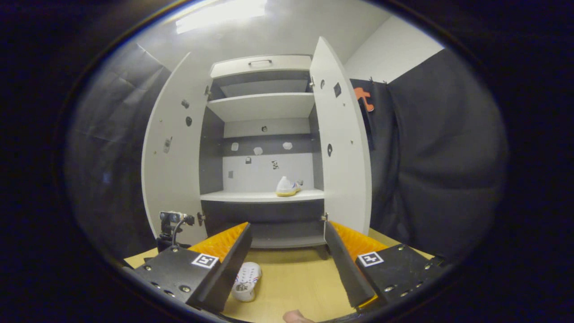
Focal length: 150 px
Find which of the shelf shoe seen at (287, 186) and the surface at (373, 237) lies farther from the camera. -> the surface at (373, 237)
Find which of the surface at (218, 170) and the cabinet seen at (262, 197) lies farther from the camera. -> the surface at (218, 170)
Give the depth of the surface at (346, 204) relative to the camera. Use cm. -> 29.9 cm
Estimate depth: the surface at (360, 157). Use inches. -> 9.6 in
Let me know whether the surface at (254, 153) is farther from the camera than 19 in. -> yep
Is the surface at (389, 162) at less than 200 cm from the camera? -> yep
